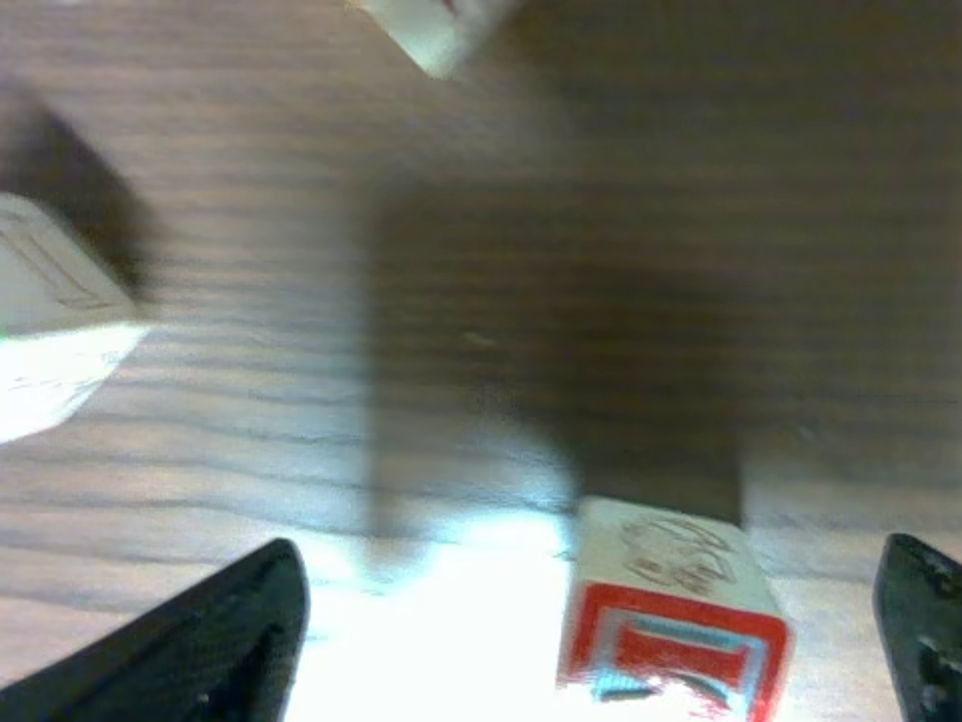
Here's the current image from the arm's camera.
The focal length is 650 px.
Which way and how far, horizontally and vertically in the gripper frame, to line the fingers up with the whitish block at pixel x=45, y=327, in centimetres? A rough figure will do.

left 8 centimetres; up 4 centimetres

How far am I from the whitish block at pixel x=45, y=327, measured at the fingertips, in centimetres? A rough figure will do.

9 centimetres

